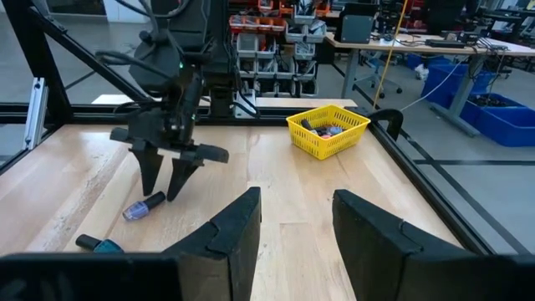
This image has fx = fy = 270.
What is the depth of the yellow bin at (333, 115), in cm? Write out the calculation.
Physical size ≈ 17.2 cm
Edges: (292, 142), (366, 118)
Apparent size = sqrt((366 - 292)^2 + (142 - 118)^2) = 78 px
Depth = focal length * physical size / apparent size = 270 * 17.2 / 78 = 59.5 cm
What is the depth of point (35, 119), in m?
0.532
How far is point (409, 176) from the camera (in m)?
0.503
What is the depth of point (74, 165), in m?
0.484
